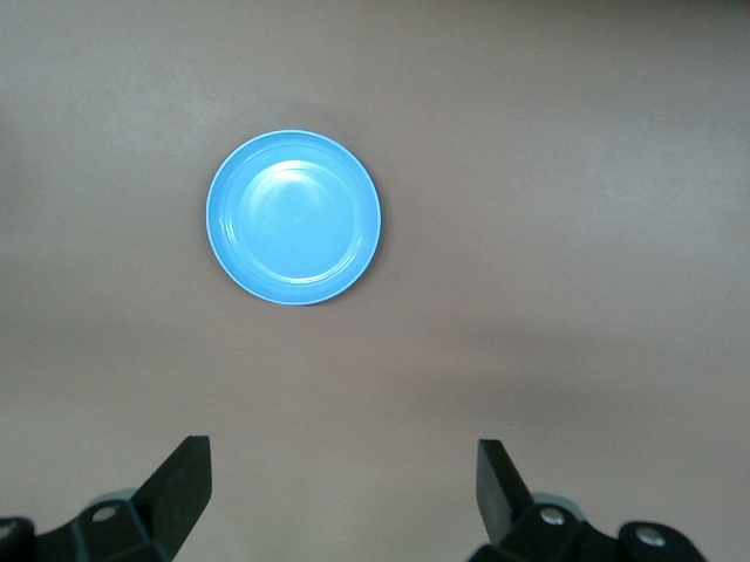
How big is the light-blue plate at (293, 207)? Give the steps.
Actual size ≈ 19.9 cm
Edges: (206, 217), (380, 217)
Apparent size = 380 − 206 = 174 px
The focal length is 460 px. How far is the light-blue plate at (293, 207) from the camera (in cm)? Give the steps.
Distance from the camera = focal length × actual size ÷ apparent size = 460 × 19.9 ÷ 174 = 52.6 cm
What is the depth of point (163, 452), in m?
0.58
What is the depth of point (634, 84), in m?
0.52
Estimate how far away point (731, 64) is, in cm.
52.4
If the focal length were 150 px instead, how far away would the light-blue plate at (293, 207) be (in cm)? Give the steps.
Distance from the camera = focal length × actual size ÷ apparent size = 150 × 19.9 ÷ 174 = 17.2 cm
